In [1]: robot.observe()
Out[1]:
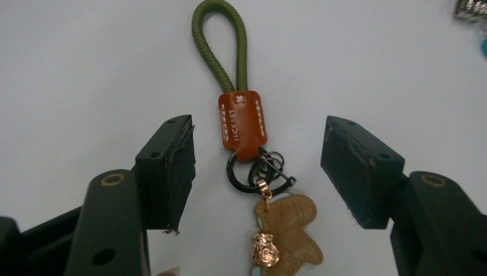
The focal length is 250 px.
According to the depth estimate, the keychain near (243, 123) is 14.3 centimetres from the camera.
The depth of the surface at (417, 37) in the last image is 17.3 centimetres.
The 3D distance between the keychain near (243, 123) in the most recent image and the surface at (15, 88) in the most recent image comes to 13.4 centimetres.
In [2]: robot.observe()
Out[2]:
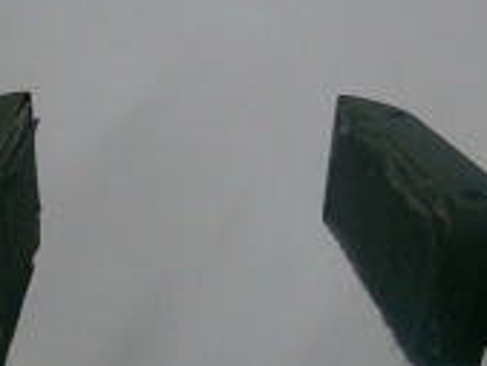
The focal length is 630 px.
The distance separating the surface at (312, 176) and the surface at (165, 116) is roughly 5.1 centimetres.
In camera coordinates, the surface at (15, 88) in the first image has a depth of 14.4 centimetres.
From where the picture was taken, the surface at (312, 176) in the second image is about 20.5 centimetres away.
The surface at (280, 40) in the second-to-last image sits 16.4 centimetres from the camera.
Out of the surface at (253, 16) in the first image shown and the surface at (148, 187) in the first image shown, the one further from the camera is the surface at (253, 16) in the first image shown.
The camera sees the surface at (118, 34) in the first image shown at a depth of 15.4 centimetres.
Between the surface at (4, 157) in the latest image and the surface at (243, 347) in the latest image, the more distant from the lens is the surface at (243, 347) in the latest image.
